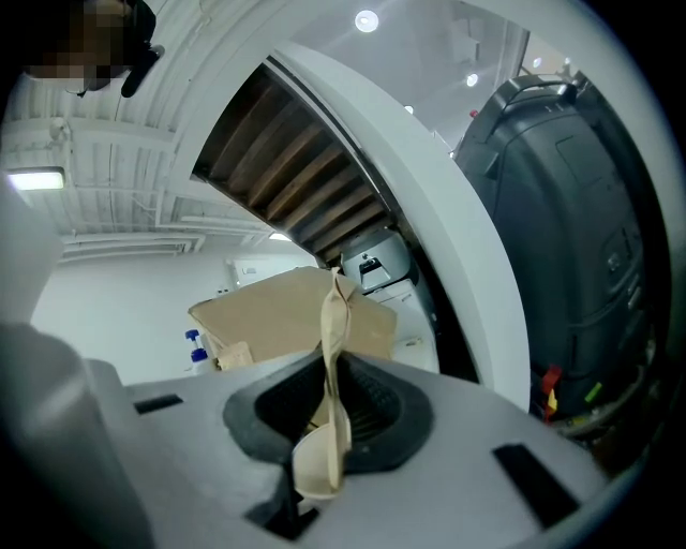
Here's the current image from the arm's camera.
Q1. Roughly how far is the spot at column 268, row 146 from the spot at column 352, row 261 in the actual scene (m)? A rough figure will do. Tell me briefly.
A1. I get 1.3 m.

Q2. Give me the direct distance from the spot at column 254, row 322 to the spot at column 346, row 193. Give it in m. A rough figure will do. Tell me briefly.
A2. Approximately 1.8 m.

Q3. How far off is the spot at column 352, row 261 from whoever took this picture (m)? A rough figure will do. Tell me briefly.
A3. Approximately 1.2 m.

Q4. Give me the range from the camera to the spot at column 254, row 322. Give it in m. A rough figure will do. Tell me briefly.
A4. That's 0.3 m.

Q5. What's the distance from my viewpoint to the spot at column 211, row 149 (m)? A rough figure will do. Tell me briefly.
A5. Close to 1.1 m.

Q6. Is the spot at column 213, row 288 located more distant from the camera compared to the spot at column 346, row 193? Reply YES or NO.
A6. YES

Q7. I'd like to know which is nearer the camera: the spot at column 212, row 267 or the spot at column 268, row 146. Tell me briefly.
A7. Should be the spot at column 268, row 146.

